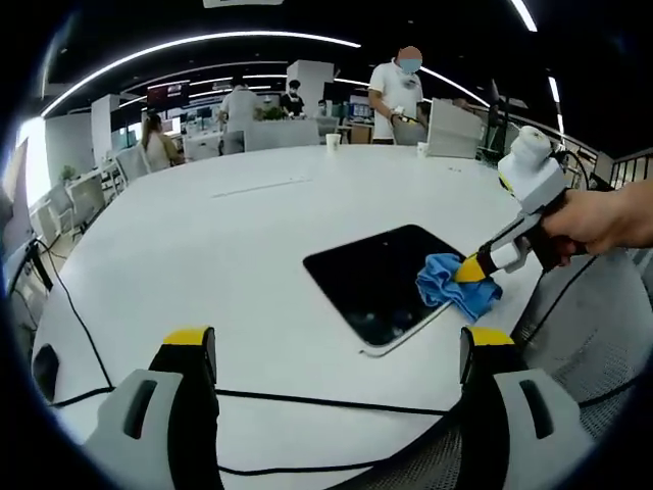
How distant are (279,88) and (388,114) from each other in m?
4.411

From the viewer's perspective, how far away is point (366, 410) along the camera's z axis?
0.477ft

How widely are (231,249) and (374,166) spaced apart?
0.672 meters

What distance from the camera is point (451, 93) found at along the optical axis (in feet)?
13.207

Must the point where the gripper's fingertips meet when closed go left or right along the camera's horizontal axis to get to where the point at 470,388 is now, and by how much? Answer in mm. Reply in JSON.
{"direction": "right", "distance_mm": 62}

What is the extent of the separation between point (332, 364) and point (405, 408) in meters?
0.081

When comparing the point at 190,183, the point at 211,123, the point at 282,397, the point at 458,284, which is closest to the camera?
the point at 282,397

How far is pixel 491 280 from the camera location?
216 mm

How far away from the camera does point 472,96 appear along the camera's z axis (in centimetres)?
382.8

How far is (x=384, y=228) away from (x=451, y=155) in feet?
4.565

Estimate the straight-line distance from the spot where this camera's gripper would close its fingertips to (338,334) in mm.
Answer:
97

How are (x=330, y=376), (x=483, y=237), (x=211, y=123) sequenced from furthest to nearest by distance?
(x=211, y=123) → (x=483, y=237) → (x=330, y=376)

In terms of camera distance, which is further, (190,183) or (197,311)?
(190,183)

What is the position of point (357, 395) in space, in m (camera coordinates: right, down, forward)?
(0.021, 0.131, 0.158)

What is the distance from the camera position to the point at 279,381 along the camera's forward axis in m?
0.165

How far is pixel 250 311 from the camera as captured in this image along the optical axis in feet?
0.750

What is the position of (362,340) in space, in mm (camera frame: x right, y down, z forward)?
(28, 93, 202)

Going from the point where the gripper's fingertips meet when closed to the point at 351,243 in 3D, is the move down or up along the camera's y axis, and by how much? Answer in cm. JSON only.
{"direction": "up", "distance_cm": 5.7}

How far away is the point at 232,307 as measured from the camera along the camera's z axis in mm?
230

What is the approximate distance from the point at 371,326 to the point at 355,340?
0.94 inches

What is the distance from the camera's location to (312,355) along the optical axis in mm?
191

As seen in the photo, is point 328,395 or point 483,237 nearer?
point 328,395

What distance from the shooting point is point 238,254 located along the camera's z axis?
1.031ft

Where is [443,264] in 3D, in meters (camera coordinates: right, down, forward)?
(0.139, 0.022, 0.251)

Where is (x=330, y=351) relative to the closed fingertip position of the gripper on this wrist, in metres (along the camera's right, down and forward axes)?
(-0.002, 0.052, 0.071)

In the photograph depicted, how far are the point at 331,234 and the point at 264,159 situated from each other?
692 millimetres

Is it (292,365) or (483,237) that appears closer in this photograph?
(292,365)
